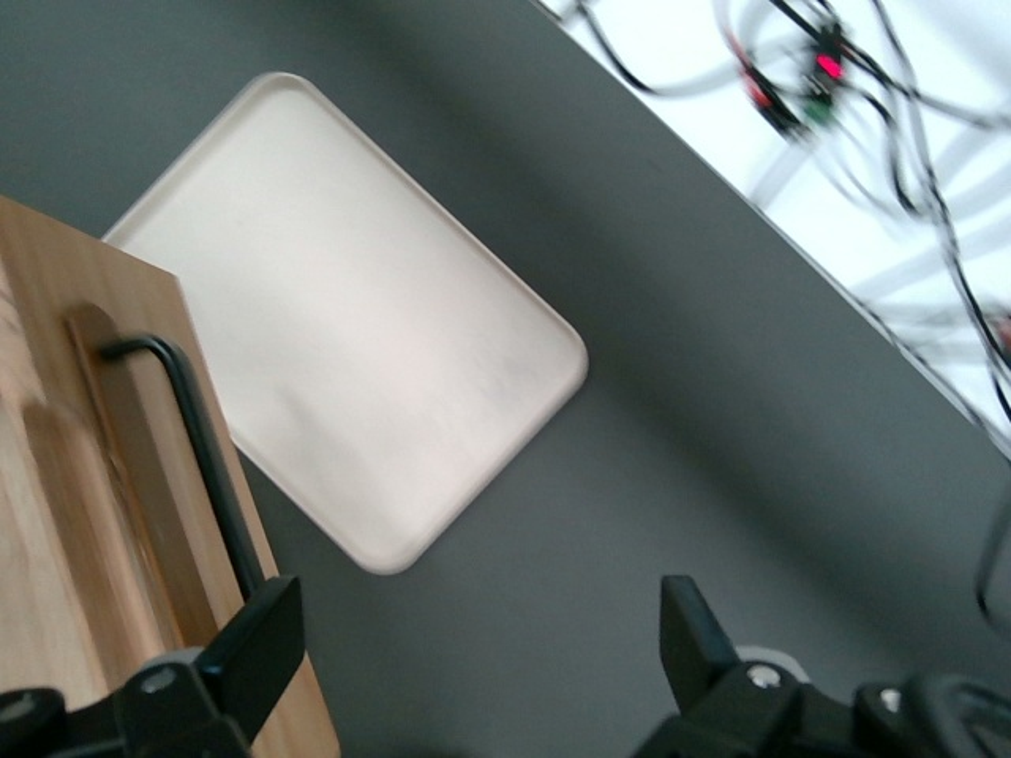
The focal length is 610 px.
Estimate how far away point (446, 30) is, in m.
0.54
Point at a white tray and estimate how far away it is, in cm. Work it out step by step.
Pixel: (387, 363)
Endpoints: (170, 166), (493, 473)
Apparent size = √((493 − 170)² + (473 − 166)²) = 446 px
Real size ≈ 39.1 cm
Distance = focal length × real size ÷ apparent size = 610 × 39.1 ÷ 446 = 53.5 cm
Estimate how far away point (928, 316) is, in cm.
53.0
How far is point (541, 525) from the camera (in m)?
0.52
